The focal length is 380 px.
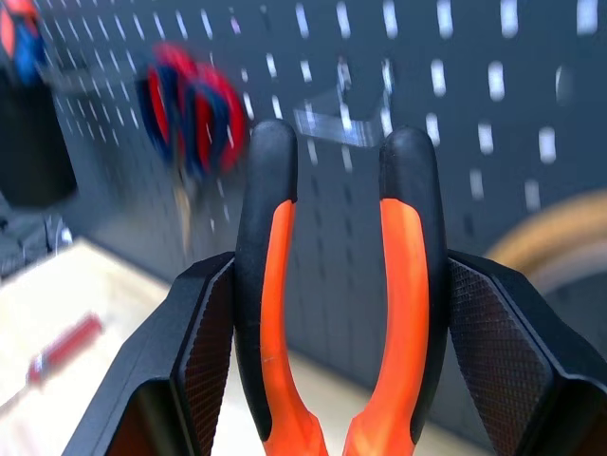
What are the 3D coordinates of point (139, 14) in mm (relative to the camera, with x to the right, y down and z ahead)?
(-106, -143, 245)

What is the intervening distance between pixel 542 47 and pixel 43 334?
1.731 feet

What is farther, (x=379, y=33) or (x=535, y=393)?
(x=379, y=33)

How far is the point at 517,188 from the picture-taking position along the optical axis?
16.4 centimetres

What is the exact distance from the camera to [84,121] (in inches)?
14.47

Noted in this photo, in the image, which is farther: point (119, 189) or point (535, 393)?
point (119, 189)

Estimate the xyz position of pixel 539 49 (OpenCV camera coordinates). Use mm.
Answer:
(87, -66, 134)

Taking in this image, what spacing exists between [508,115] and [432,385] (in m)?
0.119

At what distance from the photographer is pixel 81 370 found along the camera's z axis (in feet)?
1.273

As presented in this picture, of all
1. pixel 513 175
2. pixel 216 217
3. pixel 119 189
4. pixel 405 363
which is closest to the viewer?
pixel 405 363

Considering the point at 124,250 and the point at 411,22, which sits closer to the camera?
the point at 411,22

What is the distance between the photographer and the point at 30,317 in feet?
1.504

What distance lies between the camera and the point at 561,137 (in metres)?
0.145

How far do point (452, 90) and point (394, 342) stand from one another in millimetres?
120

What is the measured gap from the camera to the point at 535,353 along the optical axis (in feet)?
0.198

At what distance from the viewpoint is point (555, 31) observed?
0.129m

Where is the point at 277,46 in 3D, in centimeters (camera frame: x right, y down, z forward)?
(-1.2, -9.7, 19.6)

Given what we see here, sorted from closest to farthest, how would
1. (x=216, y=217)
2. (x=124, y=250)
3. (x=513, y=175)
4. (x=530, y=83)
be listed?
(x=530, y=83)
(x=513, y=175)
(x=216, y=217)
(x=124, y=250)

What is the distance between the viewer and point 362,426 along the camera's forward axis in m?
0.081

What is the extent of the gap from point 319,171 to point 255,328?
15.2 centimetres

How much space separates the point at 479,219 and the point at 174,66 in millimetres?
200

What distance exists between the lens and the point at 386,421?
0.079 metres

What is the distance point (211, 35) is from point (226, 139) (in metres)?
0.061
